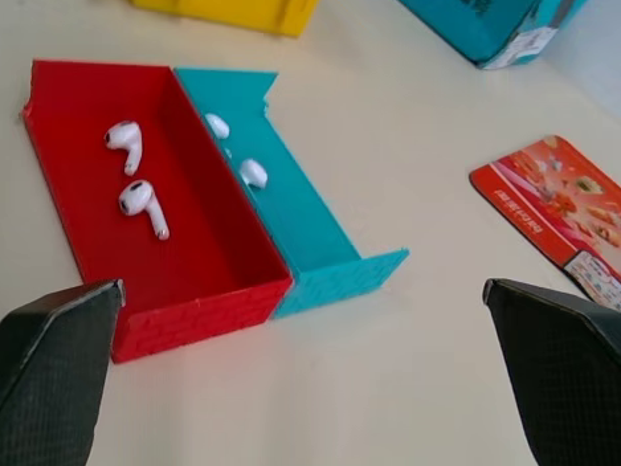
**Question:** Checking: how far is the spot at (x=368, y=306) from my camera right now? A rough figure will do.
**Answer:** 287 mm

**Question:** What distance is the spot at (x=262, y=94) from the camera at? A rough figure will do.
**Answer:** 340 mm

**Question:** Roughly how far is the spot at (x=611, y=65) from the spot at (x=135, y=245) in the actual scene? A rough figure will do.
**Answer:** 702 mm

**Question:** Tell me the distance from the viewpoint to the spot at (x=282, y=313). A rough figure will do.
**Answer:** 251 mm

